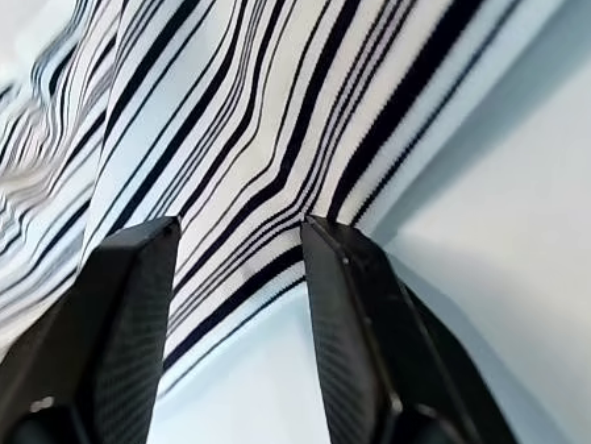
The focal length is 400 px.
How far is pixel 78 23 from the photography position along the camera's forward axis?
0.20 meters

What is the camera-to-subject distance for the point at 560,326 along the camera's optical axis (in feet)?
0.25

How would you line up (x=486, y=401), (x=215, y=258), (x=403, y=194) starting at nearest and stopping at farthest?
(x=486, y=401) → (x=403, y=194) → (x=215, y=258)

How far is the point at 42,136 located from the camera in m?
0.23

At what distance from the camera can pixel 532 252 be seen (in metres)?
0.08

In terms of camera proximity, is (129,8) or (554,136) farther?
(129,8)

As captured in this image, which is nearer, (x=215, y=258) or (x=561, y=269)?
(x=561, y=269)

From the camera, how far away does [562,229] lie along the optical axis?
0.08 m

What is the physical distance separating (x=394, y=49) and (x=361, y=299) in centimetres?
5.1

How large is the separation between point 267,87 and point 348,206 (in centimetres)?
4.5

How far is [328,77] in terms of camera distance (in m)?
0.10

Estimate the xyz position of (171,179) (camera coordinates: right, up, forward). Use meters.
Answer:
(-0.045, 0.015, 0.140)

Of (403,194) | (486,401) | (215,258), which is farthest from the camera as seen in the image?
(215,258)

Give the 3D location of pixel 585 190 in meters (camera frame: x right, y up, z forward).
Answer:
(0.049, 0.006, 0.074)

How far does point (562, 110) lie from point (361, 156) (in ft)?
0.12

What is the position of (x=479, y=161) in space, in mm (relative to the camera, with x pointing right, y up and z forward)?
(35, 12, 80)

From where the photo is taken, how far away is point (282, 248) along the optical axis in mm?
103

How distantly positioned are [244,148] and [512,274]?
74mm

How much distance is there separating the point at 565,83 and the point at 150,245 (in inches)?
3.21

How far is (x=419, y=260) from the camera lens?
0.09 m

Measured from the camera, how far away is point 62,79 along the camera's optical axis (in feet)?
0.70

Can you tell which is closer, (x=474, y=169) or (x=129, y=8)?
(x=474, y=169)

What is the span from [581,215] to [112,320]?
80mm
